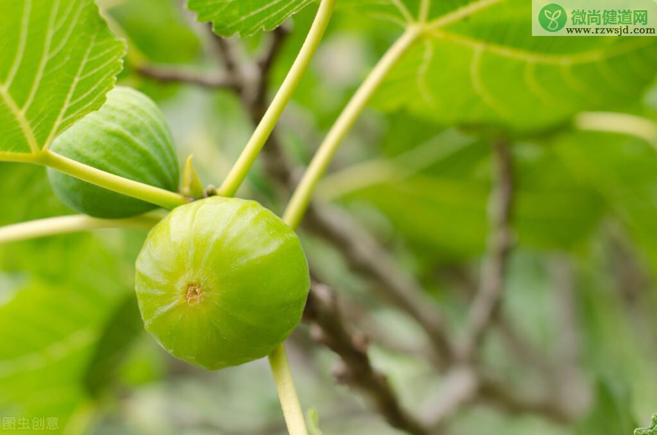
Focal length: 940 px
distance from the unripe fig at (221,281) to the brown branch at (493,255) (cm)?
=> 18.1 cm.
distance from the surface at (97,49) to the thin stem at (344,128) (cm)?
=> 6.9 cm.
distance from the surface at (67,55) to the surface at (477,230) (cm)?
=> 27.3 cm.
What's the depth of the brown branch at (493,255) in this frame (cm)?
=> 37.4 cm.
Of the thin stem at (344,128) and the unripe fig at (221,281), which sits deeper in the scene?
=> The thin stem.
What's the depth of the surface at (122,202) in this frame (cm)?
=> 23.7 cm.
